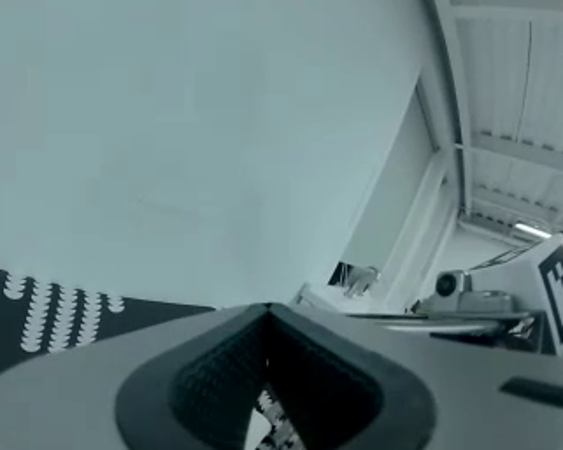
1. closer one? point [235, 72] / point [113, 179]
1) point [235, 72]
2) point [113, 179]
2)
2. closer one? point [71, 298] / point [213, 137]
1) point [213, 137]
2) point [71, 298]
2)
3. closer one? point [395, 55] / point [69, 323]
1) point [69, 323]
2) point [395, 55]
1)
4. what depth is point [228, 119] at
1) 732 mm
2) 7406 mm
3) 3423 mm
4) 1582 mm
1)
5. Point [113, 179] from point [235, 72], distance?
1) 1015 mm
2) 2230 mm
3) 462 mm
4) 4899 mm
3)
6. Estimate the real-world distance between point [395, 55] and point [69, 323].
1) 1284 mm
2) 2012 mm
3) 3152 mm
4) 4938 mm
2)
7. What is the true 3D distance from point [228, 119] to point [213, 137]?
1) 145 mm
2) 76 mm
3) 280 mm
2)
